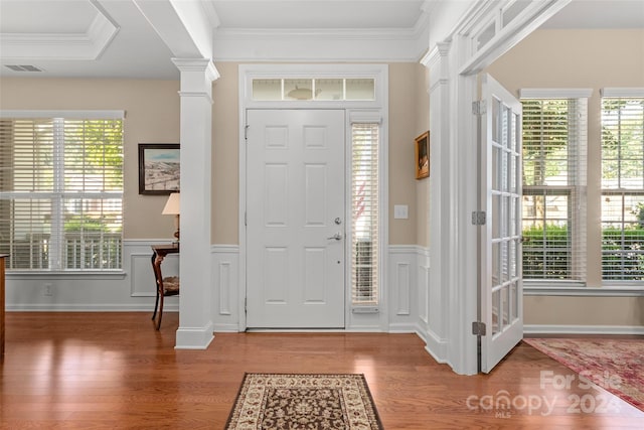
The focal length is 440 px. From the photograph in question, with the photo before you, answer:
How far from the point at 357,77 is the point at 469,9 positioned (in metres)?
1.47

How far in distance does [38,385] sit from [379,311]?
2696mm

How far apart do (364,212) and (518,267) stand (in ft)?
4.59

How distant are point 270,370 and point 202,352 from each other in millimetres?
696

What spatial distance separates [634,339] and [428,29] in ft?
10.7

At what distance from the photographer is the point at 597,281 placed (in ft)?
13.2

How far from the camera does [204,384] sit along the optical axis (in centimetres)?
280

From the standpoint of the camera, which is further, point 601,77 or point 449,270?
point 601,77

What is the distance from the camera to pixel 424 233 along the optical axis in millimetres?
3830

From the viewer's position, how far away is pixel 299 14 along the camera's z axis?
3.74m

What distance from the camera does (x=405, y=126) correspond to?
13.5 feet

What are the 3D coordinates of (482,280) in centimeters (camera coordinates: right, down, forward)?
(110, 45, 300)

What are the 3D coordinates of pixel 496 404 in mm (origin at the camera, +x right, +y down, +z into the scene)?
(1007, 1091, 2521)

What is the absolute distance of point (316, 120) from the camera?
4.08 metres

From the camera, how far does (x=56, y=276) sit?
16.0ft

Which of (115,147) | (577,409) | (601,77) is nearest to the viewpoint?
(577,409)

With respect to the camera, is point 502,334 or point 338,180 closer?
point 502,334

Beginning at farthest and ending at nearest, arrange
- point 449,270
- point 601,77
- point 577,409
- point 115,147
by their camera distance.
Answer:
point 115,147 → point 601,77 → point 449,270 → point 577,409

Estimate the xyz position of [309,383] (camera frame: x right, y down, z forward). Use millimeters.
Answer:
(-81, 1078, 2805)

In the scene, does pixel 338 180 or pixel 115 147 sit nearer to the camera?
pixel 338 180

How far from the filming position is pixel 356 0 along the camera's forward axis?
139 inches

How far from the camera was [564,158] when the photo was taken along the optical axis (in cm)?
402

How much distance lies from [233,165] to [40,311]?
9.42 ft
